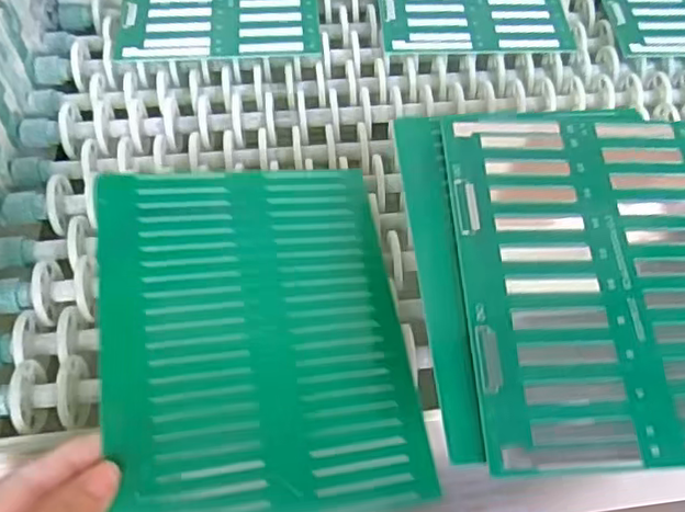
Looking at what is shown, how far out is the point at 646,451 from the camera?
302 millimetres

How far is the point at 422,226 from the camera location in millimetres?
364

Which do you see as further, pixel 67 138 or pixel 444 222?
pixel 67 138

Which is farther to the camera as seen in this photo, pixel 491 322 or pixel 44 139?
pixel 44 139

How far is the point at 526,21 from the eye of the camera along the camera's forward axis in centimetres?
56.5

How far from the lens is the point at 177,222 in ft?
1.30

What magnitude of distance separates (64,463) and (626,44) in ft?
1.66

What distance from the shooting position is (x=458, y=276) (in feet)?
1.13

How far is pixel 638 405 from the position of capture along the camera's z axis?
31.1cm

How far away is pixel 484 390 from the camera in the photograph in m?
0.31

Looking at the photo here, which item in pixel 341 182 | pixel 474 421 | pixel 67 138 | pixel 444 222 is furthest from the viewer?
pixel 67 138

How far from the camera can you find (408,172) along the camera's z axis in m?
0.39

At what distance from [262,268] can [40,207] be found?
0.608 feet

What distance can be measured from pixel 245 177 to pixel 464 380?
0.614 feet

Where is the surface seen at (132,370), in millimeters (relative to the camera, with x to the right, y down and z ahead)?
(-102, 56, 345)

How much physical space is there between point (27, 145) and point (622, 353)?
17.14 inches

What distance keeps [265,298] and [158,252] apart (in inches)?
2.47

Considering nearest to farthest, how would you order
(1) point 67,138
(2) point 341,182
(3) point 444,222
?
1. (3) point 444,222
2. (2) point 341,182
3. (1) point 67,138

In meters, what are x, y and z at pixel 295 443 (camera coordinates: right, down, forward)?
(-0.023, 0.094, 0.343)

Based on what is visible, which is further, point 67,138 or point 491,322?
point 67,138

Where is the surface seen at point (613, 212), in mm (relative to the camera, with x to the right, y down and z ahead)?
(151, -25, 368)

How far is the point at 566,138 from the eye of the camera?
1.301 feet

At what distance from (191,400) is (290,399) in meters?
0.05
